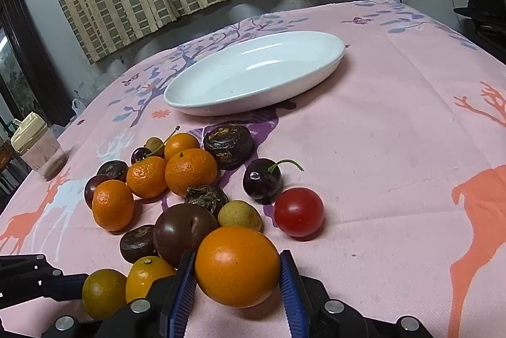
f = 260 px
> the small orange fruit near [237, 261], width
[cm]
3.6 cm
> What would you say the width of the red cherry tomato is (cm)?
2.8 cm
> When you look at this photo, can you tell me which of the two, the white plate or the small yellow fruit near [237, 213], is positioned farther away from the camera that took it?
The white plate
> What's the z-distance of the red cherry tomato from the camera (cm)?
13.9 cm
